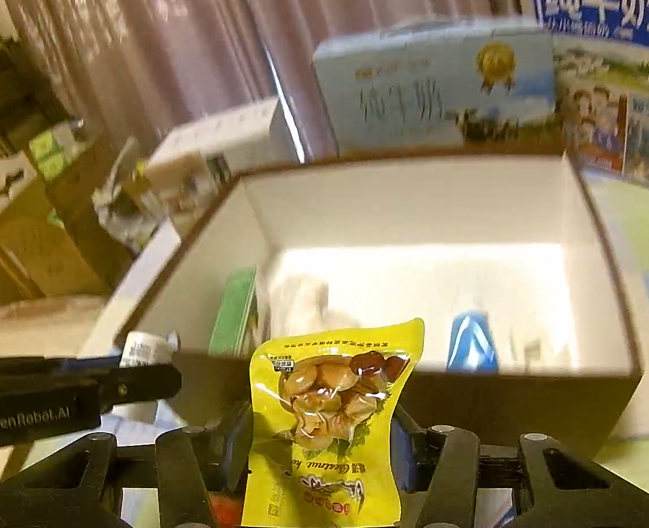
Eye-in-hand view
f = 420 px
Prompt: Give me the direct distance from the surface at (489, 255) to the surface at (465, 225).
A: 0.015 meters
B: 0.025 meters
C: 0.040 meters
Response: C

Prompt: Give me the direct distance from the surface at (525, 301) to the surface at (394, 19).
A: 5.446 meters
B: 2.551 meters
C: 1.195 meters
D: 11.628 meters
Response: C

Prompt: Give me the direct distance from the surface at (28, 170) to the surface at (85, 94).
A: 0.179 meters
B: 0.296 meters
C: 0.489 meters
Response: C

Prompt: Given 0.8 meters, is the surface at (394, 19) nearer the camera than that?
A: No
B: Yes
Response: A

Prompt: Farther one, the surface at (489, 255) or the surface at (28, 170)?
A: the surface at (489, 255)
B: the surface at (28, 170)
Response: B

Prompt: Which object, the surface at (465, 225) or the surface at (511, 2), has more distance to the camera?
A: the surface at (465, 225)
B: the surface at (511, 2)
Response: B

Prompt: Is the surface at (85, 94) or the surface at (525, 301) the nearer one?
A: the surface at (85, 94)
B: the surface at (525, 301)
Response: B

